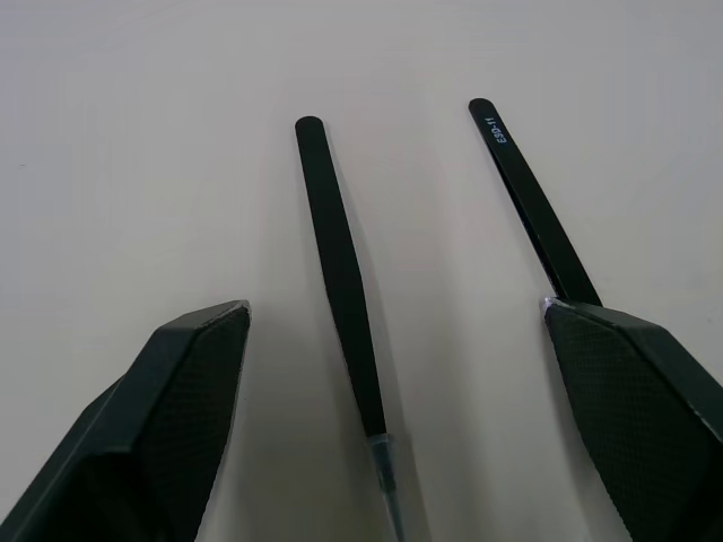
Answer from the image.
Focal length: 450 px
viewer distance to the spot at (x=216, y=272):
0.108 m
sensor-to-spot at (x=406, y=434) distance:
0.091 m
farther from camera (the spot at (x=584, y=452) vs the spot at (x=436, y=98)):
the spot at (x=436, y=98)
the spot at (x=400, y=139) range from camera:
0.129 m
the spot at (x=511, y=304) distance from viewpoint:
0.106 m
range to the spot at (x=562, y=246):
0.112 m
